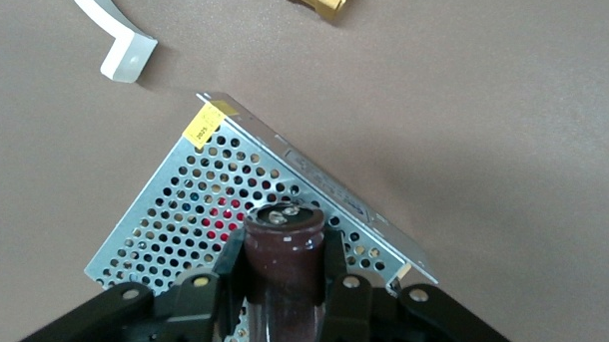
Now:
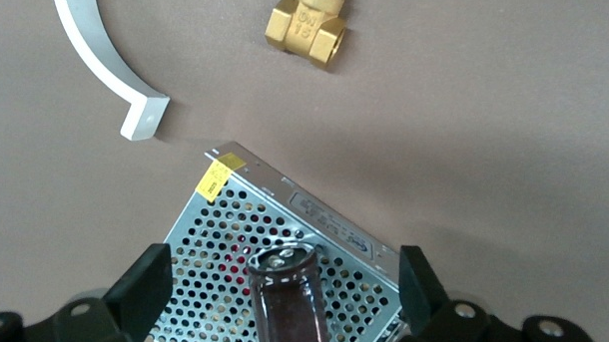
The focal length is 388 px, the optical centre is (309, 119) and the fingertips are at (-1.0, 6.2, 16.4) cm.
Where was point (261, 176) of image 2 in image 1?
[254, 128]
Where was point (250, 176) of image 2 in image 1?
[243, 125]
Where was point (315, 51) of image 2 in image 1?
out of view
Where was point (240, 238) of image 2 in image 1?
[228, 191]
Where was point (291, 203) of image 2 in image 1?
[286, 157]
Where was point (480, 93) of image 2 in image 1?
[490, 59]
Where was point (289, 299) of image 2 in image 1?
[287, 260]
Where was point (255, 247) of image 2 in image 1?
[244, 202]
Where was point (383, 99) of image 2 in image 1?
[389, 58]
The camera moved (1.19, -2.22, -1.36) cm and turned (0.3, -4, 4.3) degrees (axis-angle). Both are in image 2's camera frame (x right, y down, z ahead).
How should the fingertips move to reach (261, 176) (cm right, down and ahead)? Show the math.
Match in image 1: (254, 128)
Lens distortion: small
With the camera's turn undone = (254, 128) rotated by (-0.3, 4, -4.3) degrees = (282, 133)
Parallax in y = 133 − 176 = -43 px
Pixels from centre = 133 − 119 = 14 px
Depth = (focal length × move down − pixels from centre × move ahead) / parallax = (388 × (-2.22) − 14 × (-1.36)) / (-43) = (-861.36 − (-19.04)) / (-43) = -842.32 / (-43) = 19.6 cm
Right of the camera = (x − centre x) × depth / focal length = (261 − 309) × 19.6 / 388 = -2.4 cm
Down from the camera = (y − centre y) × depth / focal length = (176 − 119) × 19.6 / 388 = 2.9 cm
From the fingertips = (right, down, depth) − fingertips = (-2.4, 2.9, 19.6) − (-1.0, 6.2, 16.4) = (-1.4, -3.3, 3.2) cm
If I closed now, would that point be between the fingertips? no
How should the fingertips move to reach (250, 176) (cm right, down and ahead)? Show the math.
Match in image 1: (243, 125)
Lens distortion: small
With the camera's turn undone = (243, 125) rotated by (-0.3, 4, -4.3) degrees = (271, 131)
Parallax in y = 131 − 176 = -45 px
Pixels from centre = 131 − 119 = 12 px
Depth = (focal length × move down − pixels from centre × move ahead) / parallax = (388 × (-2.22) − 12 × (-1.36)) / (-45) = (-861.36 − (-16.32)) / (-45) = -845.04 / (-45) = 18.8 cm
Right of the camera = (x − centre x) × depth / focal length = (250 − 309) × 18.8 / 388 = -2.9 cm
Down from the camera = (y − centre y) × depth / focal length = (176 − 119) × 18.8 / 388 = 2.8 cm
From the fingertips = (right, down, depth) − fingertips = (-2.9, 2.8, 18.8) − (-1.0, 6.2, 16.4) = (-1.9, -3.4, 2.4) cm
If I closed now, would that point be between the fingertips? no
